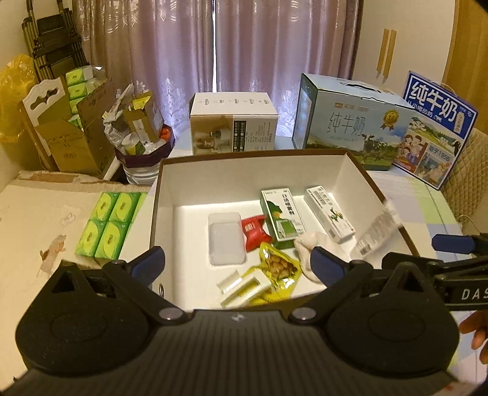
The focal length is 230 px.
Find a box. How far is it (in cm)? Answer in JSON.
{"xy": [226, 121], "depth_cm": 44.5}
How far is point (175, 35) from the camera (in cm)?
111.7
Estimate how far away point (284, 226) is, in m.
0.373
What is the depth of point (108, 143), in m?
1.008
